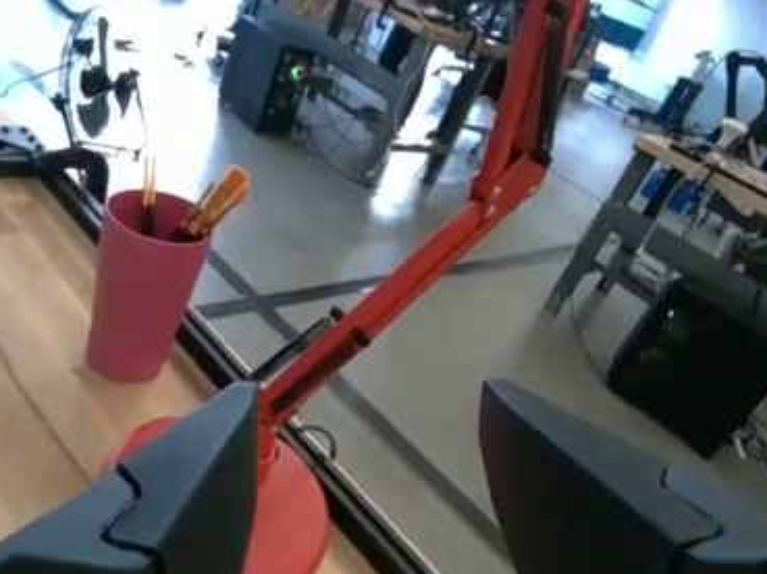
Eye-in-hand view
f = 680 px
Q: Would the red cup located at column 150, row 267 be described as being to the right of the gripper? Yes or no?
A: No
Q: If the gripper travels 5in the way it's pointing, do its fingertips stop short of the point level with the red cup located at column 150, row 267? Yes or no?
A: Yes
